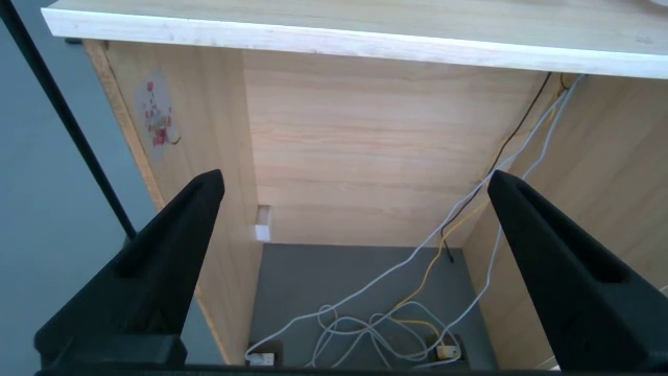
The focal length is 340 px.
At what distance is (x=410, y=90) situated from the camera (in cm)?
85.2

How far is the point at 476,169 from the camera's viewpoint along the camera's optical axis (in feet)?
3.462

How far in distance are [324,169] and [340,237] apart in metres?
0.343

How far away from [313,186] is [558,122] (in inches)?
26.32

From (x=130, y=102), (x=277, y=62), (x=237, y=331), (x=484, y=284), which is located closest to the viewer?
(x=130, y=102)

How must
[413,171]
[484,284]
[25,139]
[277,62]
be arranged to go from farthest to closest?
[25,139], [484,284], [413,171], [277,62]

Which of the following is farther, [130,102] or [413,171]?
[413,171]

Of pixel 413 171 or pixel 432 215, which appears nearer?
pixel 413 171

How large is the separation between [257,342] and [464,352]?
65.0 centimetres

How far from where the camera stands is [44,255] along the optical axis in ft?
3.694

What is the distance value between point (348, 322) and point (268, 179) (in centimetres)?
51.9

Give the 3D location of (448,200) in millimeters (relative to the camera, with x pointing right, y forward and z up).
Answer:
(354, 1150, 9)

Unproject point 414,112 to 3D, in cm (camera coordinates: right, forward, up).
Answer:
(19.2, 89.7, 23.1)

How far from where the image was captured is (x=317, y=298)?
1173 mm

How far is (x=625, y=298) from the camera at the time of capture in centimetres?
8.1

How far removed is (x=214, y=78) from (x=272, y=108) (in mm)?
310

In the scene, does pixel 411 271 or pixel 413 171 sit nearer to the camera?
pixel 413 171

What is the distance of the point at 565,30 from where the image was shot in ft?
0.869

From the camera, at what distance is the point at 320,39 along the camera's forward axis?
228mm

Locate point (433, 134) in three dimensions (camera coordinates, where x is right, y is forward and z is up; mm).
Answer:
(255, 952, 186)

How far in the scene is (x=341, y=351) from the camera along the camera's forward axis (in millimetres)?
1084

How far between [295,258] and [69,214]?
2.532 feet

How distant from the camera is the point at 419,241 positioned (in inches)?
51.89
